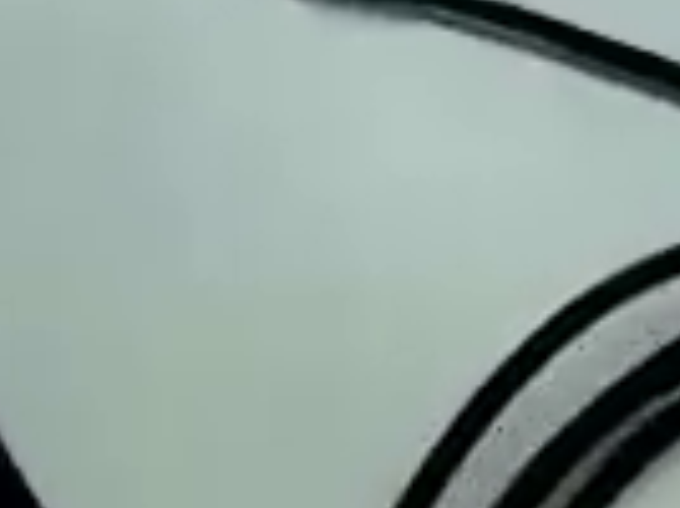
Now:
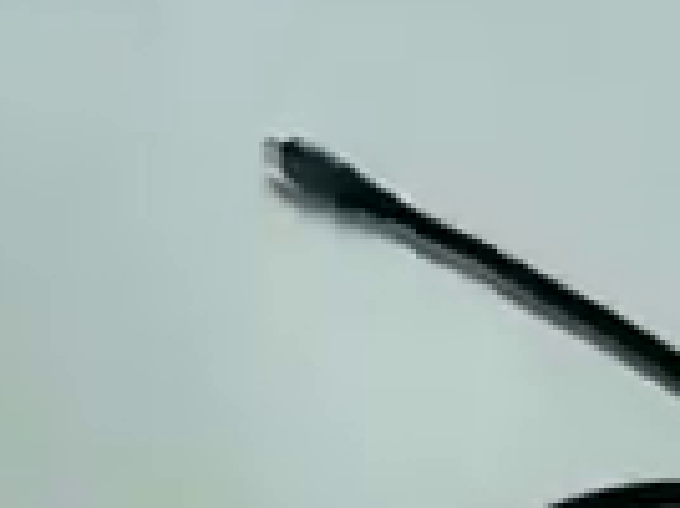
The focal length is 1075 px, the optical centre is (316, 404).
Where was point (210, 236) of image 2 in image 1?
[229, 52]
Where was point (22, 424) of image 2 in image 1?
[61, 279]
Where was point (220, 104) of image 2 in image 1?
out of view
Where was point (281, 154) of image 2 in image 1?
out of view
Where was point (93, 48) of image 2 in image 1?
out of view
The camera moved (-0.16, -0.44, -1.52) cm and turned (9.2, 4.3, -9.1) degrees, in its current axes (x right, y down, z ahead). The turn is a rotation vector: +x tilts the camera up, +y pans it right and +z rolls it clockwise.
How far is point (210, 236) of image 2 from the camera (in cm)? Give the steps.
Match in image 1: (229, 52)
Lens distortion: too large to triangulate
Depth by eye: about 23.7 cm
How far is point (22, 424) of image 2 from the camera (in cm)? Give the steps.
Match in image 1: (61, 279)
Lens distortion: too large to triangulate
Depth by eye: about 20.6 cm
